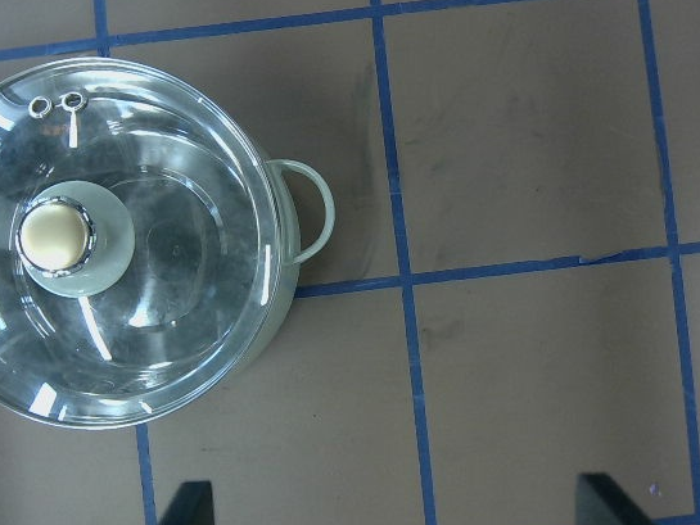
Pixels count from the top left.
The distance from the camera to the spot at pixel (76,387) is 16 inches.
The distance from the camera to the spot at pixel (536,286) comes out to 20 inches.
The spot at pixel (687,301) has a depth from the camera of 20 inches.
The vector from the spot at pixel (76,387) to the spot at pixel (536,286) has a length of 15 inches.
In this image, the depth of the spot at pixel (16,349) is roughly 16 inches.
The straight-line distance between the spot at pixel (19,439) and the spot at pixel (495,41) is 21 inches.
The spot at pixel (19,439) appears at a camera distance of 20 inches.
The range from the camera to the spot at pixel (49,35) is 21 inches.
